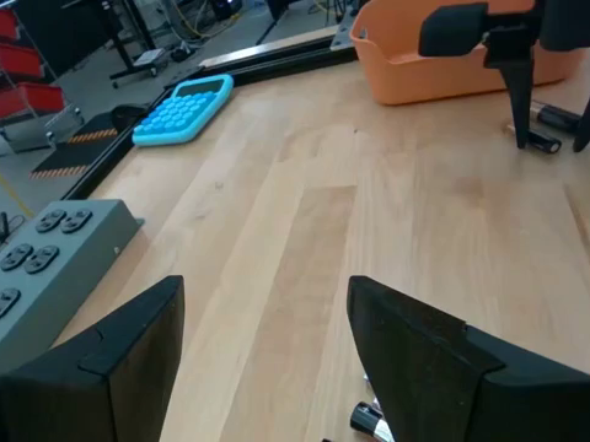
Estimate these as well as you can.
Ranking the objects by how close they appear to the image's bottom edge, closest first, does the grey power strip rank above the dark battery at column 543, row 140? yes
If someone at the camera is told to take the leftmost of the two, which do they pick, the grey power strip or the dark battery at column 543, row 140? the grey power strip
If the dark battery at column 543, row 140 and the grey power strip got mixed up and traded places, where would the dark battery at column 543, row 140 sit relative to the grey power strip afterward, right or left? left
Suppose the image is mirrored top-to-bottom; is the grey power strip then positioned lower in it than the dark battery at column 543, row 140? no
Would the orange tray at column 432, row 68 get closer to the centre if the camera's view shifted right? yes
